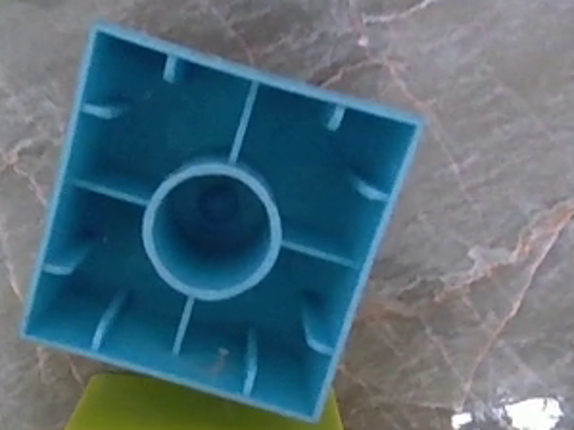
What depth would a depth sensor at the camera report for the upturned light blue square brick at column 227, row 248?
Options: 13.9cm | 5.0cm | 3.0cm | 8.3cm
8.3cm
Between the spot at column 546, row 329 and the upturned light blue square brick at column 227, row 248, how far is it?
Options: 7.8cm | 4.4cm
4.4cm
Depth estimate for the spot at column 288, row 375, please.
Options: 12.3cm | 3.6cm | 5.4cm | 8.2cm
8.2cm
